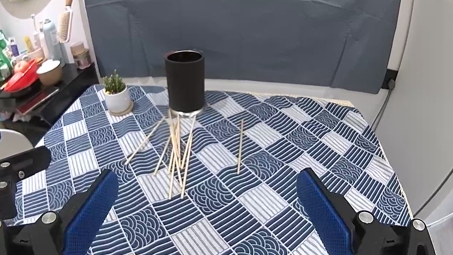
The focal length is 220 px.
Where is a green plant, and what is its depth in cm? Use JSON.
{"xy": [114, 83], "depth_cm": 59.3}
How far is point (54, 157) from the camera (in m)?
0.471
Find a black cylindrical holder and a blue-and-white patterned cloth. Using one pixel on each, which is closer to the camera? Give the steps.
Black cylindrical holder: at (184, 66), depth ≈ 53.7 cm
Blue-and-white patterned cloth: at (240, 238), depth ≈ 32.6 cm
Depths: 32.6 < 53.7
Answer: blue-and-white patterned cloth
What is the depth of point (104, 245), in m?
0.304
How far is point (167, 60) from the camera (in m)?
0.548
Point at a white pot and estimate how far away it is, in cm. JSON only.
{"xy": [118, 102], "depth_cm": 59.9}
